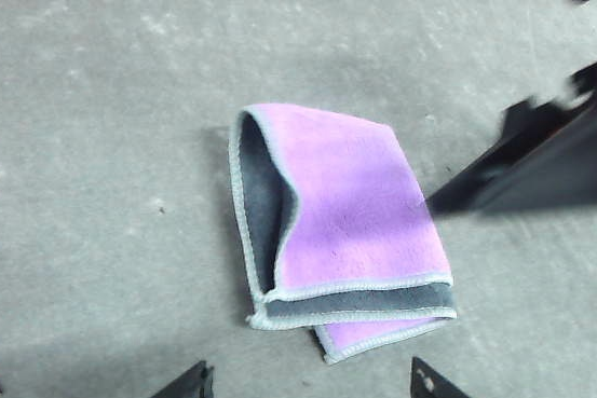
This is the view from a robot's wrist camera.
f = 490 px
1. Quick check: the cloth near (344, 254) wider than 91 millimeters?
Yes
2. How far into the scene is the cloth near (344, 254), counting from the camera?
About 27.0 centimeters.
